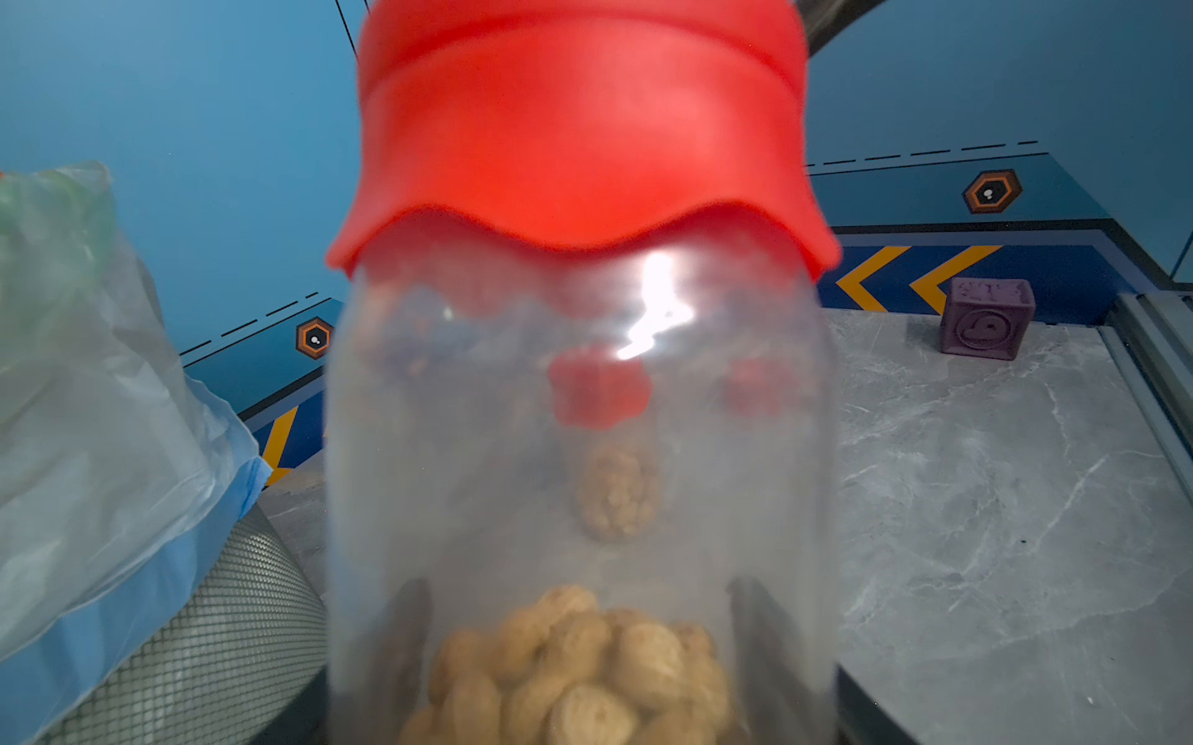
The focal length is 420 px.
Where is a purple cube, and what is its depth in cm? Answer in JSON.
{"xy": [988, 306], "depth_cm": 38.5}
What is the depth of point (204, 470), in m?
0.161
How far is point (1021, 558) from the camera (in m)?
0.257
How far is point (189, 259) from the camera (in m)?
0.405
